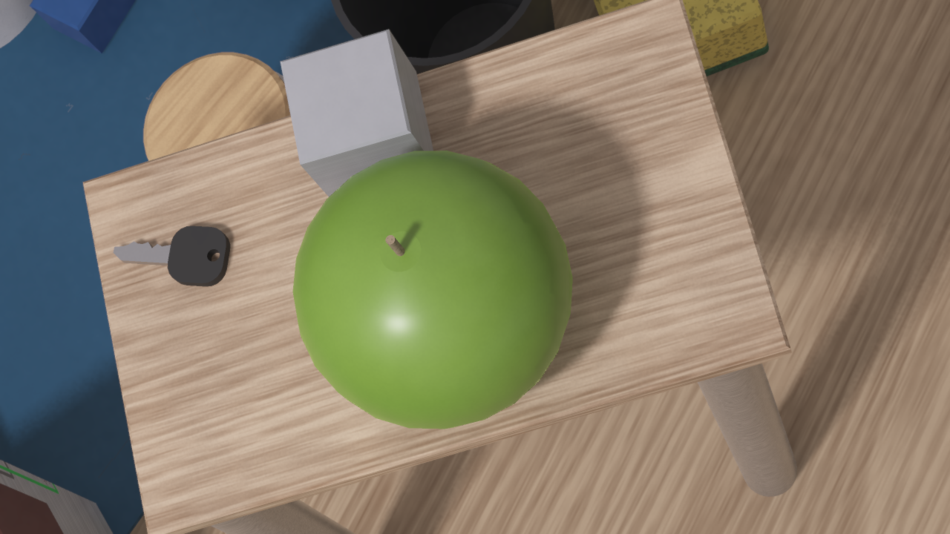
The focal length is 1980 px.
the camera and the key at 185,255 more than 1000 mm apart? (yes/no)
Answer:
no
In three-dimensional space, how far apart are the spot at pixel 741,463 and the cube at 354,107 (mm)?
Answer:
217
What's the z-distance of the spot at pixel 364,78 from the camera (mm)?
Answer:
575
I'm wondering how far the key at 185,255 is from the spot at pixel 79,512. Measure in mm.
Answer:
211
Is the separation between the cube at 354,107 and the camera under 400 mm? (yes/no)
Answer:
no
For my depth test, please say which of the spot at pixel 741,463 and the spot at pixel 613,41 is the farther object.
Answer:
spot at pixel 741,463
What's the distance to the spot at pixel 801,315 from the camera position (mm)?
Answer:
771
